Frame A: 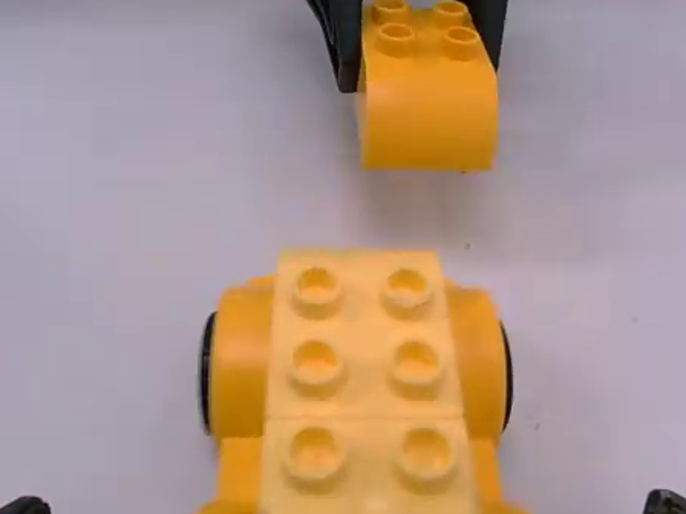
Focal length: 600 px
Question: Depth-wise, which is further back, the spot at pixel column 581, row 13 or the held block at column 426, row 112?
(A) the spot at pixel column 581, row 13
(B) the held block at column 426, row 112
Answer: (A)

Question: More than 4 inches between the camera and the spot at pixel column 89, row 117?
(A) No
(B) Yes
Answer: (B)

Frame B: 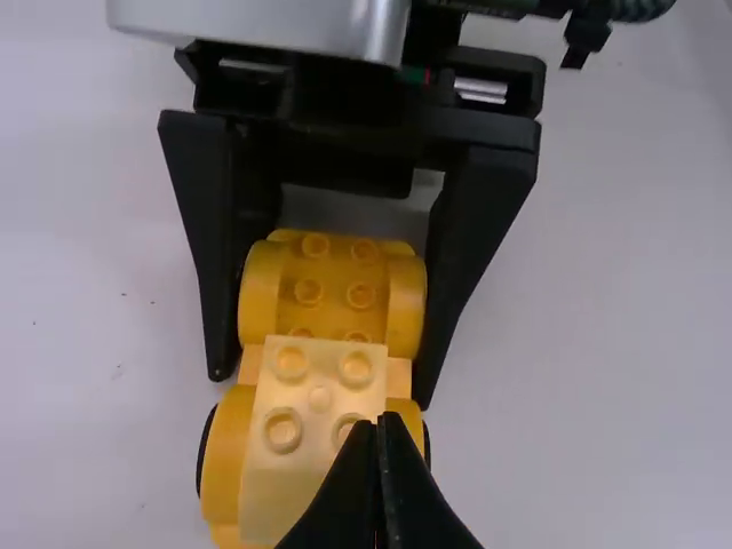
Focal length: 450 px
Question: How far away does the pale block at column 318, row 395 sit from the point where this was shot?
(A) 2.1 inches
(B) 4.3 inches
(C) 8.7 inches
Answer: (B)

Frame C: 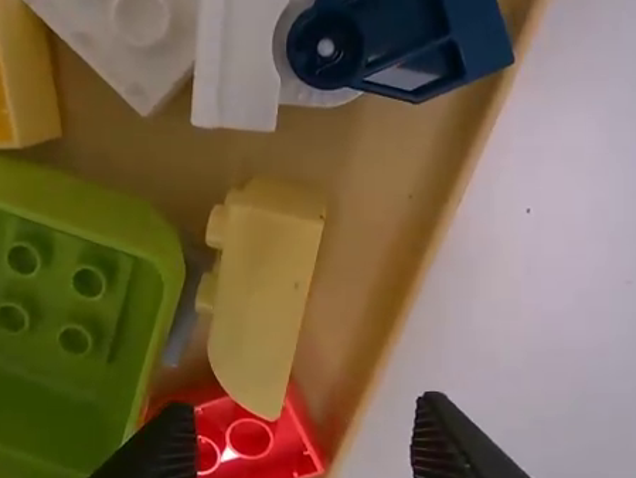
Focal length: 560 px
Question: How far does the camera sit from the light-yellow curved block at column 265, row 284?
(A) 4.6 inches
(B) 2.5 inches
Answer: (A)

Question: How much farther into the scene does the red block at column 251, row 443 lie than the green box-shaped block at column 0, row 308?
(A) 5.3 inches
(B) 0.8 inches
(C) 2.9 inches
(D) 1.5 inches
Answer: (B)

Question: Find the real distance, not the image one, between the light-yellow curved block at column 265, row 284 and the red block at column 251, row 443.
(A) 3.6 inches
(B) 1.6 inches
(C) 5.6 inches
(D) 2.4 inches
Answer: (D)

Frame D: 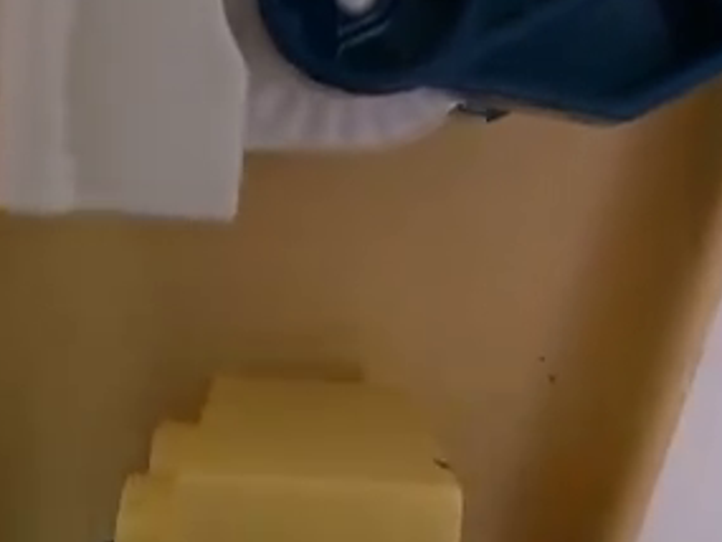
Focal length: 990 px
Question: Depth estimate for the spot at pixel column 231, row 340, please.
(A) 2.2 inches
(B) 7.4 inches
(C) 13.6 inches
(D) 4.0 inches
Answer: (D)

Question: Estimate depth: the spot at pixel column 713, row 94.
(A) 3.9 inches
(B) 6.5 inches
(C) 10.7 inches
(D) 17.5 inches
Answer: (A)

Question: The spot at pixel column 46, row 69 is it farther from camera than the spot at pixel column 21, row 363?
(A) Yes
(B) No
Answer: (B)

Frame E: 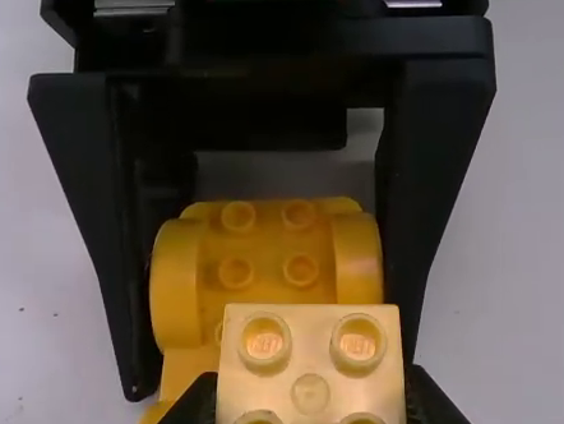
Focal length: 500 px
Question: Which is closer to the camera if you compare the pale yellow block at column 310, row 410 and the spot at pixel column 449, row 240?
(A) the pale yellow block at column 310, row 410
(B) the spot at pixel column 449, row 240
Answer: (A)

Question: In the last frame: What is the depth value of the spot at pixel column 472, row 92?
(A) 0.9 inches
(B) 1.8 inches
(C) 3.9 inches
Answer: (C)

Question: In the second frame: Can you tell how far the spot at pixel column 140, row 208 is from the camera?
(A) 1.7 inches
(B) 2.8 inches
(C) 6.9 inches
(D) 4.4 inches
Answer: (C)

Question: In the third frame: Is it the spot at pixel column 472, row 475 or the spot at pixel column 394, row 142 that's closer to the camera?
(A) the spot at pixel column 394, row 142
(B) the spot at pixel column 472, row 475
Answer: (B)

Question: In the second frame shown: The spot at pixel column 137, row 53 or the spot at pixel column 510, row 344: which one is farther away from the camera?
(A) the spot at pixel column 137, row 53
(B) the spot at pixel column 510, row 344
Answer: (A)

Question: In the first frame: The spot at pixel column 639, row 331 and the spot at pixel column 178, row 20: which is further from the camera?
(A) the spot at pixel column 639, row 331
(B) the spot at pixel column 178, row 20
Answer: (B)

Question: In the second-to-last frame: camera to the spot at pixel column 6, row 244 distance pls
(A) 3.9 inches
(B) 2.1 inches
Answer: (A)

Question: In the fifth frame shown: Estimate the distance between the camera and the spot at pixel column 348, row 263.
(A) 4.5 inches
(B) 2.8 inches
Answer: (A)

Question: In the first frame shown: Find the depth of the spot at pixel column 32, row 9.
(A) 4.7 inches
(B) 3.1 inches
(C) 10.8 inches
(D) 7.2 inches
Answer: (C)

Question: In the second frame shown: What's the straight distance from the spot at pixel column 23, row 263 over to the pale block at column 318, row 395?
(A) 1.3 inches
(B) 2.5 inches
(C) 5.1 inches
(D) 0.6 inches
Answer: (C)

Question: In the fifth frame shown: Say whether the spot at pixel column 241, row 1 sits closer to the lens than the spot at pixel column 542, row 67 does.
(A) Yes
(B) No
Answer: (A)

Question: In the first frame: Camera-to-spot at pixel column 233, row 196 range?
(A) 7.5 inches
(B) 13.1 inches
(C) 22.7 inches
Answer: (A)

